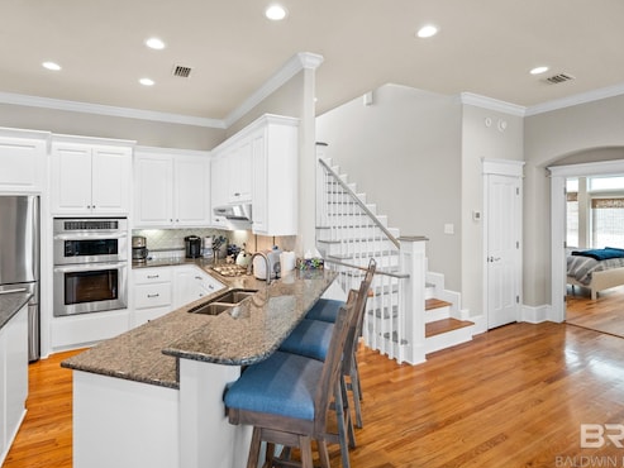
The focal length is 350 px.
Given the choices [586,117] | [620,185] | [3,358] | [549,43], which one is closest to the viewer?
[3,358]

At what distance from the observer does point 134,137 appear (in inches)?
187

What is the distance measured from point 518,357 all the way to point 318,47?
389 centimetres

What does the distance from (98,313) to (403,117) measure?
500 centimetres

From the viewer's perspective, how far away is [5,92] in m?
3.85

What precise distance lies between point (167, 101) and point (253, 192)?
6.71 ft

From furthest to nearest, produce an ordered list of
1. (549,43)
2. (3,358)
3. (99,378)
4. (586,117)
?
1. (586,117)
2. (549,43)
3. (3,358)
4. (99,378)

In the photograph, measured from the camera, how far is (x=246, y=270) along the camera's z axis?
4060 mm

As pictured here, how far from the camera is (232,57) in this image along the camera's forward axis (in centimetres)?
322

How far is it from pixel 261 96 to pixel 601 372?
4645 mm

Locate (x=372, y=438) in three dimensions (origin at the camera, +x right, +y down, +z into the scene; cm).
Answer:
(41, 142, 250)

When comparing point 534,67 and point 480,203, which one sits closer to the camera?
point 534,67

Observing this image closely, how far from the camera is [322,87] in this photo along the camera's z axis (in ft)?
13.1

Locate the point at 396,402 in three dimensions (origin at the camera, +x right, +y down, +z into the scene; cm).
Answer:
(68, 139, 298)

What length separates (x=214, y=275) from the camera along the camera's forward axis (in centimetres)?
375

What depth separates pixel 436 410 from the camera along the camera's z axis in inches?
114

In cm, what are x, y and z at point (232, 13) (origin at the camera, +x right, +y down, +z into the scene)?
(-61, -166, 252)

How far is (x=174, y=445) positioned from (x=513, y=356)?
3.95 metres

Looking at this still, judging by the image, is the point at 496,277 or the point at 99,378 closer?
the point at 99,378

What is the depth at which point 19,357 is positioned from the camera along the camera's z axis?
231 centimetres

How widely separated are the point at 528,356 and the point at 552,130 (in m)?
3.11

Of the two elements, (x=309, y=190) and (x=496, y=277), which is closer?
(x=309, y=190)

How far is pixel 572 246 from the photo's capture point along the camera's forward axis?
414 inches
